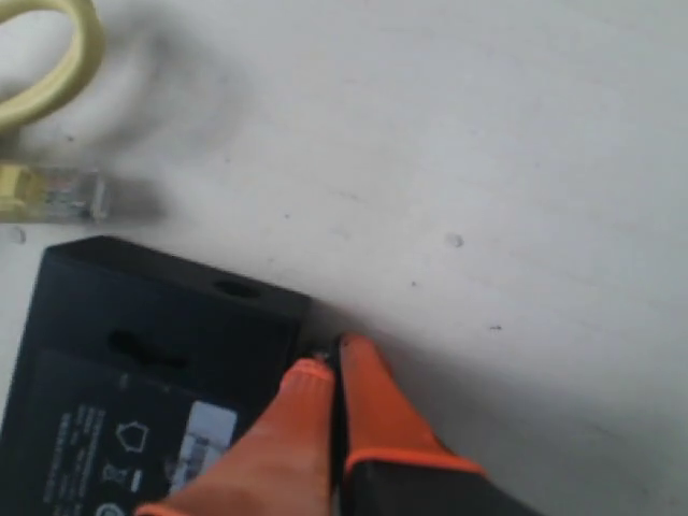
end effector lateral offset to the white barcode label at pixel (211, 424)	Left by 2.5 cm
